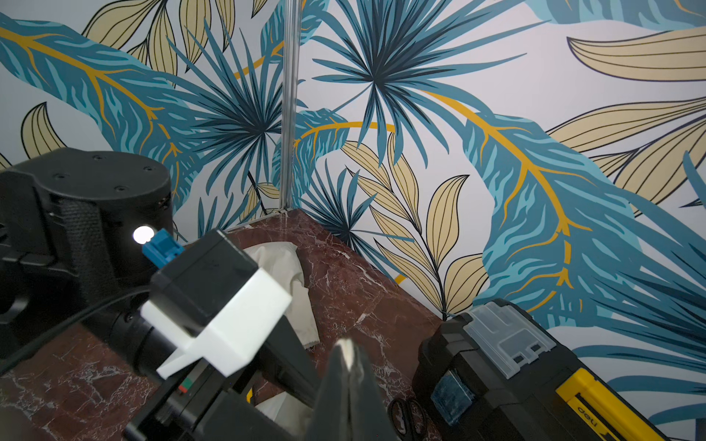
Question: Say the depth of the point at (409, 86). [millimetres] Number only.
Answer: 556

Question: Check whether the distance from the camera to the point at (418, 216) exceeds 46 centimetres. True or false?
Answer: true

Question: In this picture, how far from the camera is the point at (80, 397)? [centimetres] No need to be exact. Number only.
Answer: 39

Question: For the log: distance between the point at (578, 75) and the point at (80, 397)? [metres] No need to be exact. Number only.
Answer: 0.91

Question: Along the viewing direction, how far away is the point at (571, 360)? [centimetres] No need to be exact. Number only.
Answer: 38

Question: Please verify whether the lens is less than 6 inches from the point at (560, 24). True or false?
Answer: false

